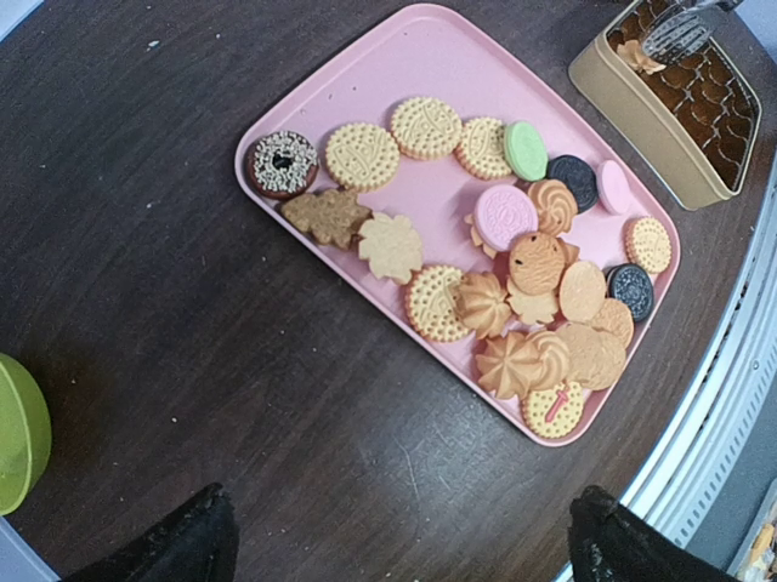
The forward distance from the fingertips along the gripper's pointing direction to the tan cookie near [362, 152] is 202 millimetres.
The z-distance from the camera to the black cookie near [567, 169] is 273 millimetres.
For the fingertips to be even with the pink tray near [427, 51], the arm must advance 266 millimetres.
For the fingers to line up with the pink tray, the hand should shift 18 millimetres right.
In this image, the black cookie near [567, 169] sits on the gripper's right.
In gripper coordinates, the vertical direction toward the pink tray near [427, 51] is up.
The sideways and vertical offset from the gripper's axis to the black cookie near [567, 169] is 120 millimetres right and 65 millimetres up.
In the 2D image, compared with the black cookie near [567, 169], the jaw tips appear lower.
